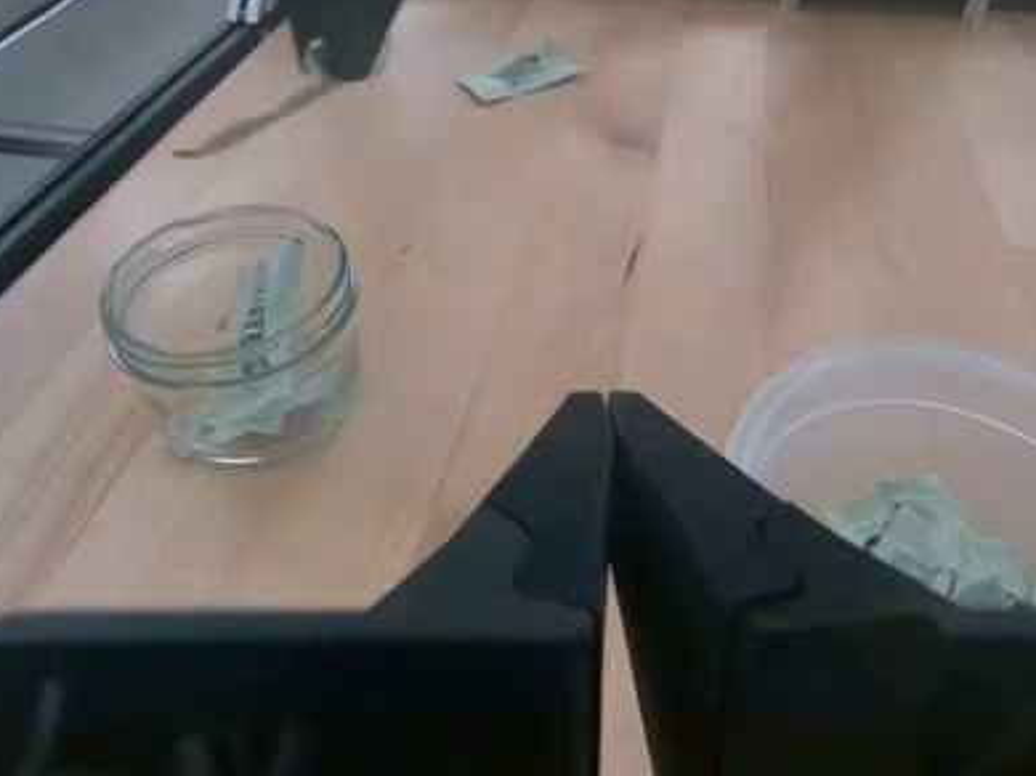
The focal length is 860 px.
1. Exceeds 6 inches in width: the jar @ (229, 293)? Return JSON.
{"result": false}
